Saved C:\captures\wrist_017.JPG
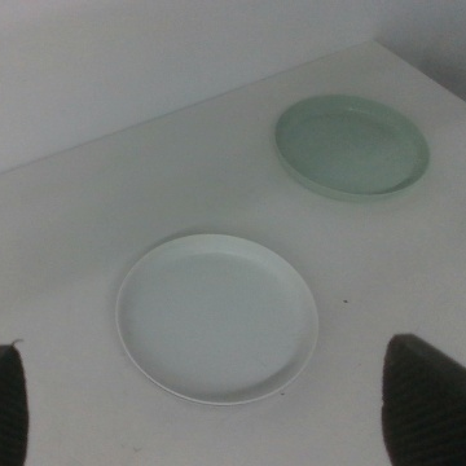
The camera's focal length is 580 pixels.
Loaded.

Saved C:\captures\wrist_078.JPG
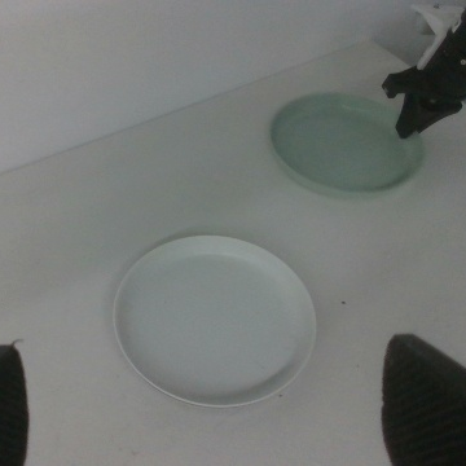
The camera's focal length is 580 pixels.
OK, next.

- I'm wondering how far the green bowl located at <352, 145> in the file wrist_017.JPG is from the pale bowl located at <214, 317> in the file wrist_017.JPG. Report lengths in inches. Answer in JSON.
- {"estimate_in": 12.1}
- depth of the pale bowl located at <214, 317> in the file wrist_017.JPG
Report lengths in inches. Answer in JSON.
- {"estimate_in": 22.1}
